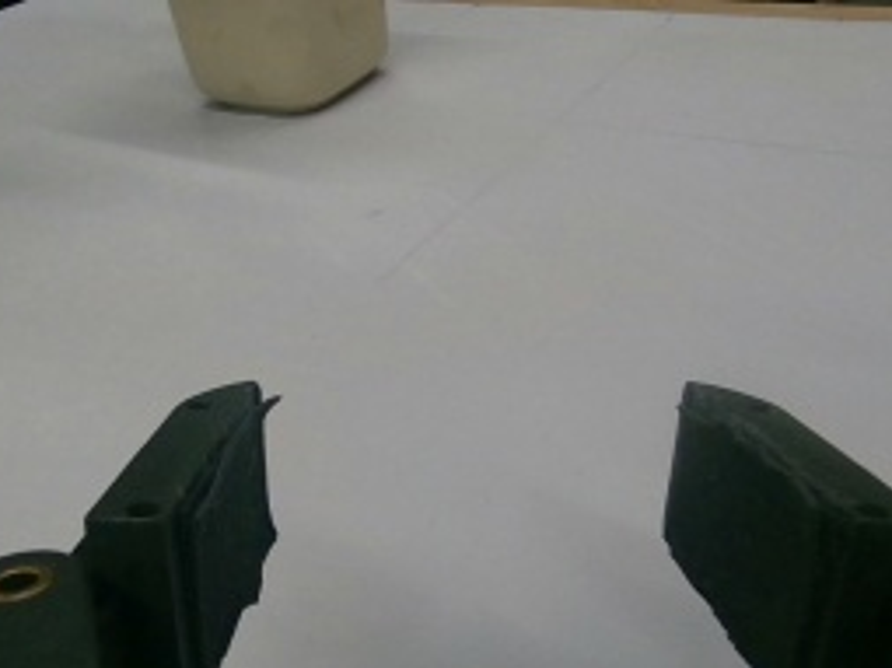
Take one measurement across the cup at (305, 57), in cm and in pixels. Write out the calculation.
Physical span ≈ 9.1 cm
Opposite edges: (187, 57), (383, 57)
Span in the image = 383 − 187 = 196 px
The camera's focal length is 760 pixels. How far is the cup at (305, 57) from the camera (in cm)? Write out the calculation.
Distance = focal length × physical span / span in the image = 760 × 9.1 / 196 = 35.3 cm
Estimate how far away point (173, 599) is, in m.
0.07
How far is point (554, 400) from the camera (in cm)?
18.9
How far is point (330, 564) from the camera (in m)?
0.16
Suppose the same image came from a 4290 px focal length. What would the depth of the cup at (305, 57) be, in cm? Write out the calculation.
Distance = focal length × physical span / span in the image = 4290 × 9.1 / 196 = 199.2 cm
